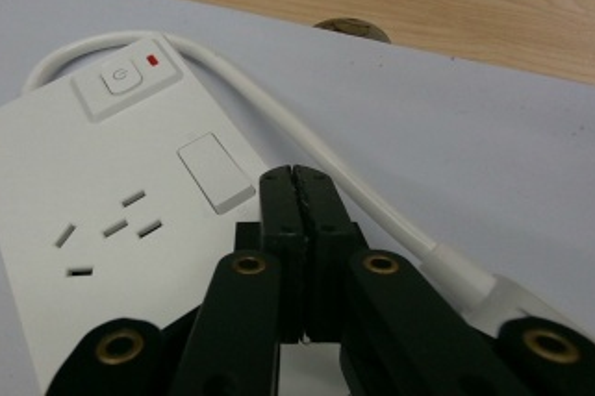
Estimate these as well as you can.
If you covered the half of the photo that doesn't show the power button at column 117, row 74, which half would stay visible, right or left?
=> left
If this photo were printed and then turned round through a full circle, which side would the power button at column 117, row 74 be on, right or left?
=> left
